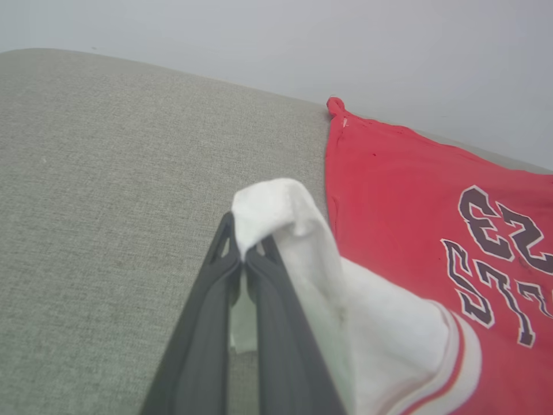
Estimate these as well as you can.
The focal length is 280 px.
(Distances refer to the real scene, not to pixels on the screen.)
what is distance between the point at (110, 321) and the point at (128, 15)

Estimated: 23 inches.

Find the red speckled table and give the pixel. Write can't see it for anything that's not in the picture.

can't see it

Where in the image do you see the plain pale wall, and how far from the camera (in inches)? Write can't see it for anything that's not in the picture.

(292, 46), 21 inches

